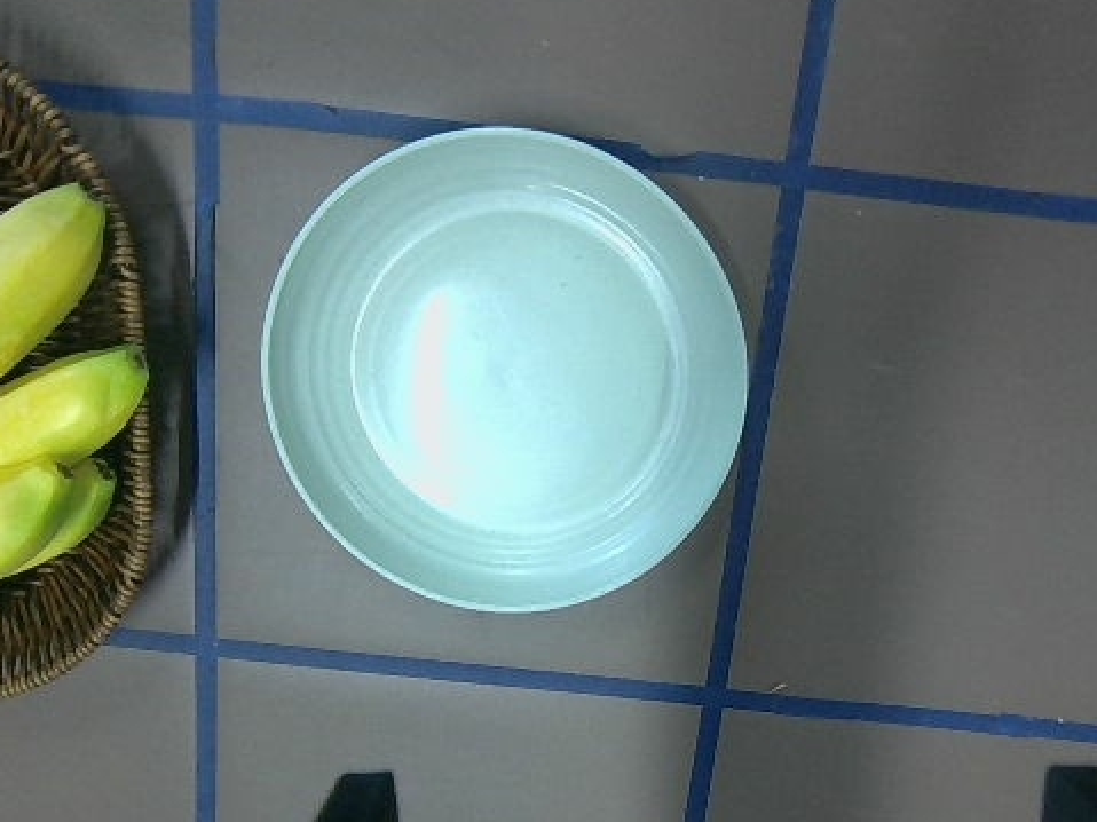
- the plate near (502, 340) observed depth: 0.448 metres
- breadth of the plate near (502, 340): 0.195 metres
